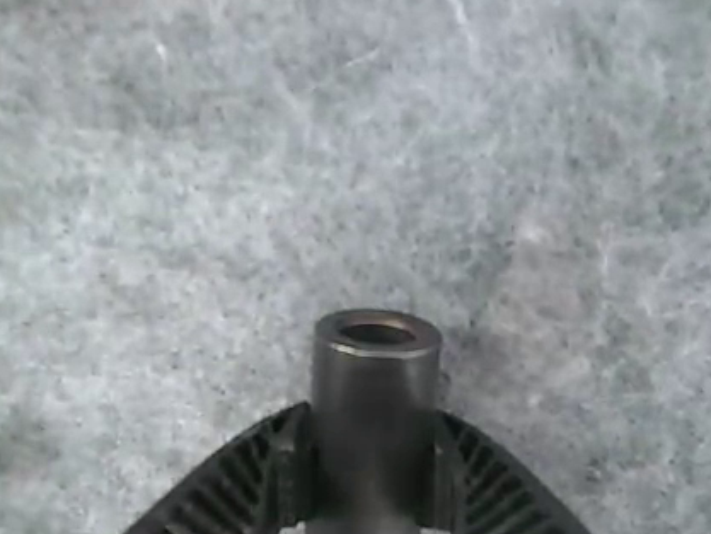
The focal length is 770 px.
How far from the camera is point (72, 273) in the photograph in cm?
12.8

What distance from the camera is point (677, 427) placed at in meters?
0.129

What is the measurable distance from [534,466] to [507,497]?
2.9 centimetres

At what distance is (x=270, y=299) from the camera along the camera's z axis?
128 millimetres

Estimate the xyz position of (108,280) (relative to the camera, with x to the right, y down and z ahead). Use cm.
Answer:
(-4.0, 0.2, 12.8)

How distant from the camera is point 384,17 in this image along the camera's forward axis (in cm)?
12.4

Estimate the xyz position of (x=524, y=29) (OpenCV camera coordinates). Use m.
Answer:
(0.027, -0.038, 0.124)

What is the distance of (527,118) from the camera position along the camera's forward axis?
0.410 feet

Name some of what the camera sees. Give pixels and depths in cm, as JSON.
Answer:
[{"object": "short black cylindrical sleeve", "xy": [377, 393], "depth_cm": 10.8}]

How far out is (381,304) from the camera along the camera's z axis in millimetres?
128

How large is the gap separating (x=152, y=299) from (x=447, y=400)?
0.052m

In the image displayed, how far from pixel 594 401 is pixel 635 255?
0.026 meters

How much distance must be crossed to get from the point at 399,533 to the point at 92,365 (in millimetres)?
57

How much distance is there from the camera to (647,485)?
0.426ft

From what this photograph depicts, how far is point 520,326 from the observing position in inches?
5.03
